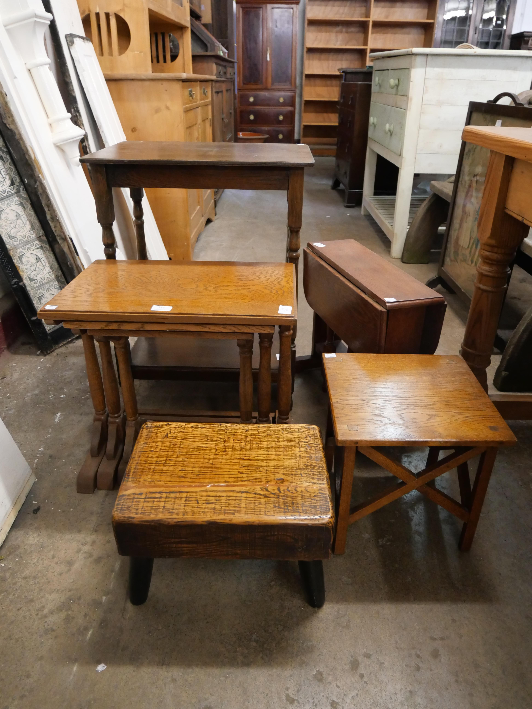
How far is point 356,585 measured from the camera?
1.27 m

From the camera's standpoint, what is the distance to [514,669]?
1087 mm

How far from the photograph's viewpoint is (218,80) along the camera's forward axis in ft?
14.0

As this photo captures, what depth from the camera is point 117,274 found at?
5.12ft

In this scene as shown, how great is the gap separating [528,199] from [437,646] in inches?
42.0

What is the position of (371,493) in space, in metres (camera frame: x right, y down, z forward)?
(0.32, 0.43, 1.55)

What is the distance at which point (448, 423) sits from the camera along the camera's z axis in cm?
119

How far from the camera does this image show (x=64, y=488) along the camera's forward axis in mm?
1564

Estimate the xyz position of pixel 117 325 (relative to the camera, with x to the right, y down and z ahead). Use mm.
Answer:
(-389, -77, 1326)

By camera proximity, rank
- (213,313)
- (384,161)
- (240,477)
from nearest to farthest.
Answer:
(240,477) → (213,313) → (384,161)

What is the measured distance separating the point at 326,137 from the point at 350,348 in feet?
22.1

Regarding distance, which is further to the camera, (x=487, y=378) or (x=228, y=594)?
(x=487, y=378)

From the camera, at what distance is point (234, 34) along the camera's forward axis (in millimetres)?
6656

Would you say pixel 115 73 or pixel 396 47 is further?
pixel 396 47

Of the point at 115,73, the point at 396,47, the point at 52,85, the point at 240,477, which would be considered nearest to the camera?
the point at 240,477

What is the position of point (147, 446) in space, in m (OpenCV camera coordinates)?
(-0.27, 0.21, 1.17)

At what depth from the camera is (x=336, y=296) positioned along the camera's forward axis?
5.64 ft

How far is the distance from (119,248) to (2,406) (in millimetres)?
1061

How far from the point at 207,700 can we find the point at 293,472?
49 centimetres

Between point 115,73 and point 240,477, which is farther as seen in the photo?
point 115,73

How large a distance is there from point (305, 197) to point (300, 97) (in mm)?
3354

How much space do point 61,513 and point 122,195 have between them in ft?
5.92

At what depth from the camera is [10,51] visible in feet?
6.82
